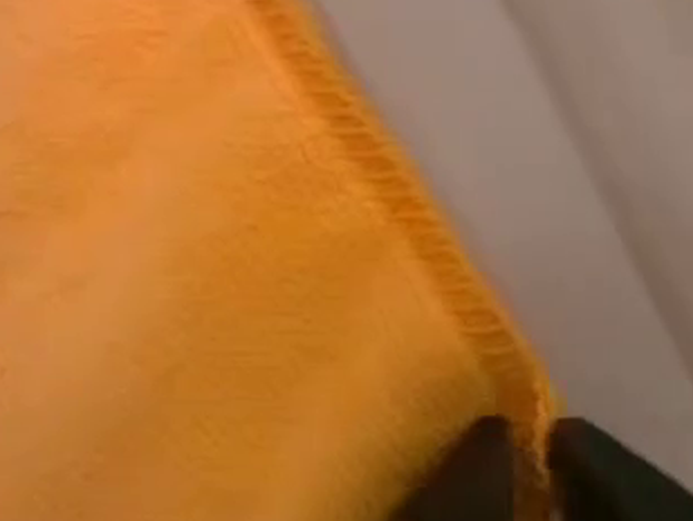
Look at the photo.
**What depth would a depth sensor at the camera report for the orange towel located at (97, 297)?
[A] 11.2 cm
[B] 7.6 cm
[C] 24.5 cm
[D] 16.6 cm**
[A] 11.2 cm

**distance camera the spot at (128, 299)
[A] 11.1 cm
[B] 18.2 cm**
[A] 11.1 cm

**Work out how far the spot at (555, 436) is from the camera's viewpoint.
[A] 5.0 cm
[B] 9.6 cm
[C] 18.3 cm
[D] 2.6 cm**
[B] 9.6 cm

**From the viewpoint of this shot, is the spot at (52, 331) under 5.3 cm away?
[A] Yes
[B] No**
[B] No

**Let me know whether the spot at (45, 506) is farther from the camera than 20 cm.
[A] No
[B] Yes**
[A] No

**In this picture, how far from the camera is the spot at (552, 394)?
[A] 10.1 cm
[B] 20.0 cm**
[A] 10.1 cm

